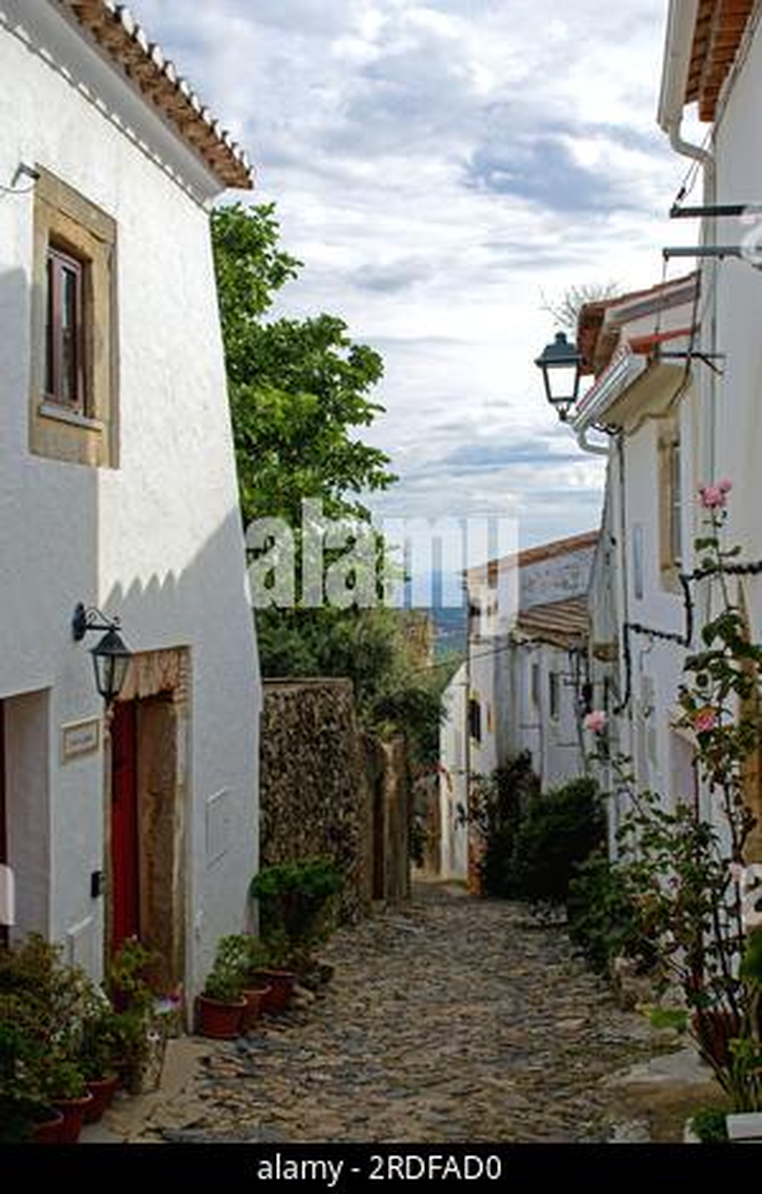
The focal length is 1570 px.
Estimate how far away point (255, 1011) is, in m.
10.92
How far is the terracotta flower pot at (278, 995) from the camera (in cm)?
1149.2
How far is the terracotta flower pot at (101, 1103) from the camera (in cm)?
768.4
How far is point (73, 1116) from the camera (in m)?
7.05
